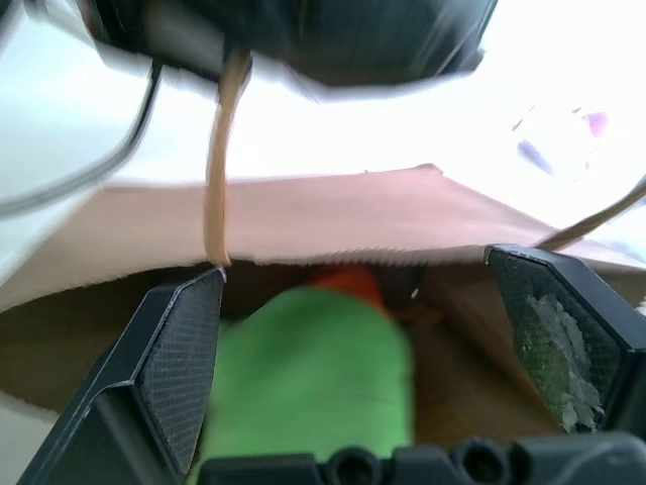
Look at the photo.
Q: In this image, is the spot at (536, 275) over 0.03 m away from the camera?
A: yes
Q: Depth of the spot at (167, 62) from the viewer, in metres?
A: 0.094 m
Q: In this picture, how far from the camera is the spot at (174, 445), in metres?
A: 0.067 m
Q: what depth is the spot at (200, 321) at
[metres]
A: 0.085 m
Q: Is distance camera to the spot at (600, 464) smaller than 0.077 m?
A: yes
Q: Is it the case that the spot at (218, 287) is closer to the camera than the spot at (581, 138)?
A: yes
